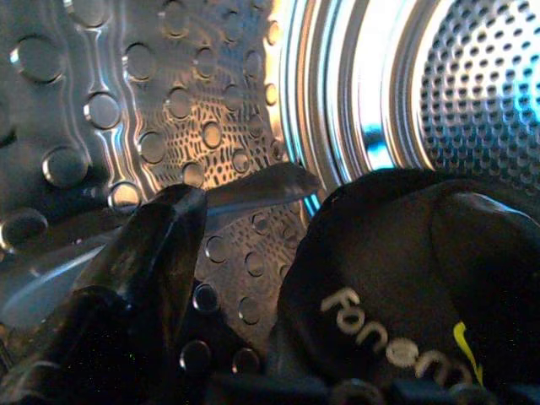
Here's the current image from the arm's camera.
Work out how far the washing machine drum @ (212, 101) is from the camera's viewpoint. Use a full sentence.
The washing machine drum @ (212, 101) is at a depth of 12.6 inches.
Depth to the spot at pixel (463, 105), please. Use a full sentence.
From where the picture was taken, the spot at pixel (463, 105) is about 14.9 inches away.
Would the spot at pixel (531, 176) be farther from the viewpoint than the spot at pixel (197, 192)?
Yep
